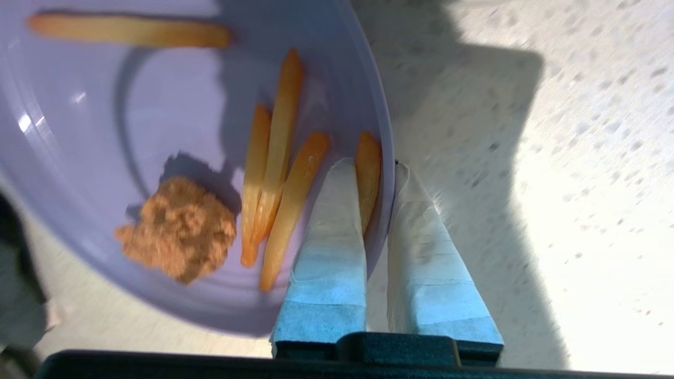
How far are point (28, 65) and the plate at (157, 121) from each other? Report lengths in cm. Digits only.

6.2

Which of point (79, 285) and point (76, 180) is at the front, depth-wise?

point (76, 180)

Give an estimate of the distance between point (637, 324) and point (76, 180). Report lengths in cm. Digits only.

30.0

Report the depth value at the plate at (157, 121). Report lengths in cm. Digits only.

16.1

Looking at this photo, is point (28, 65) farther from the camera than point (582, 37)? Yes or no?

yes

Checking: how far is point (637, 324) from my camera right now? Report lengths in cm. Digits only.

16.8

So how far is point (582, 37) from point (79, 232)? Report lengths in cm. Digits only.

24.5

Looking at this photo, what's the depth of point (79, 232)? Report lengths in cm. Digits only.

18.3

